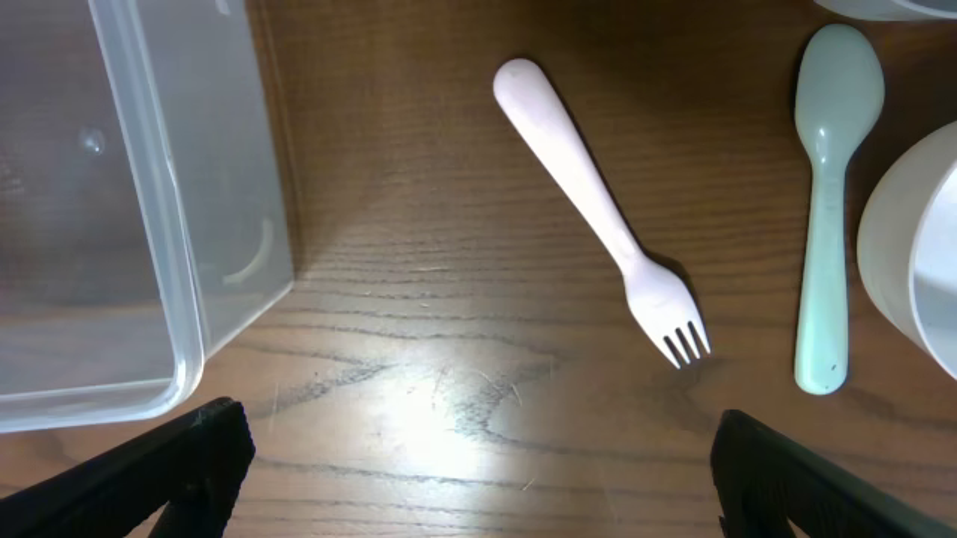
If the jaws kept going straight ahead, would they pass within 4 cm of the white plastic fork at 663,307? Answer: No
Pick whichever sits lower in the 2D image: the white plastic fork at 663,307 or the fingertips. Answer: In the 2D image, the fingertips appear lower than the white plastic fork at 663,307.
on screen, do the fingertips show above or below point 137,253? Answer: The fingertips appear below point 137,253 in the shot.
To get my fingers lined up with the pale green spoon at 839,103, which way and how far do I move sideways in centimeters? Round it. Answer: For the pale green spoon at 839,103: 15 cm right.
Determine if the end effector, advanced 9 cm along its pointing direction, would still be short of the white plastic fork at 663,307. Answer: Yes
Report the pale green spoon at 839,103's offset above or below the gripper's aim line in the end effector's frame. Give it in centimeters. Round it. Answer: Shift 5 cm up to line up.
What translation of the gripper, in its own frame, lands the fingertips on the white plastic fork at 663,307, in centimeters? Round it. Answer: Using the gripper's own axes, the move from the fingertips to the white plastic fork at 663,307 is 8 cm right, 4 cm down and 12 cm forward.
